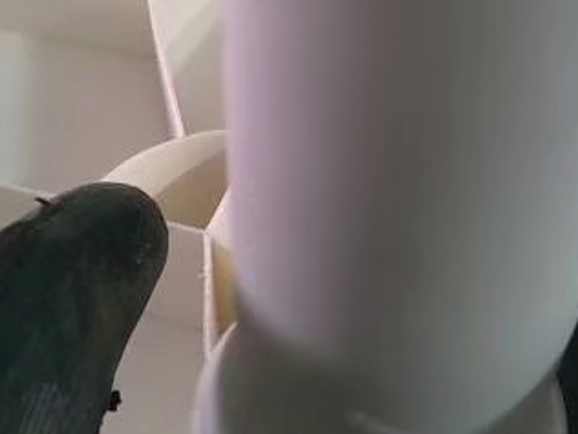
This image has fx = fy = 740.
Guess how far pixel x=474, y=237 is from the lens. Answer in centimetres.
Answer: ~6.1 cm
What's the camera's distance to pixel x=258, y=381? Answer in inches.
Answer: ~3.3 in
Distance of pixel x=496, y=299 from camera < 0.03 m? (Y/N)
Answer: N
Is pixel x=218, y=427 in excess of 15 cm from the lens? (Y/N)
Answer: N
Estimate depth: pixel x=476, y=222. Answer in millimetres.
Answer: ~60 mm
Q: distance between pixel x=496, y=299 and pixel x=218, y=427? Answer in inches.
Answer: ~1.5 in
